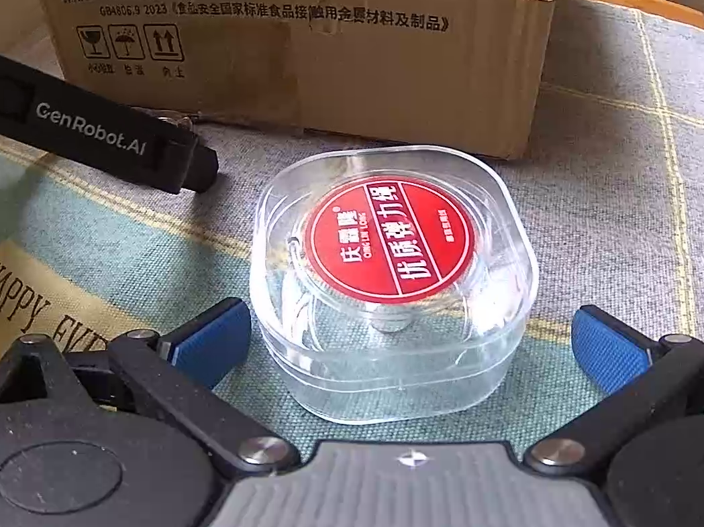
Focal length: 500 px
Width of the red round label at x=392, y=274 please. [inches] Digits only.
1.7

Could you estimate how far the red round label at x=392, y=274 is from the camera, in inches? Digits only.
4.5

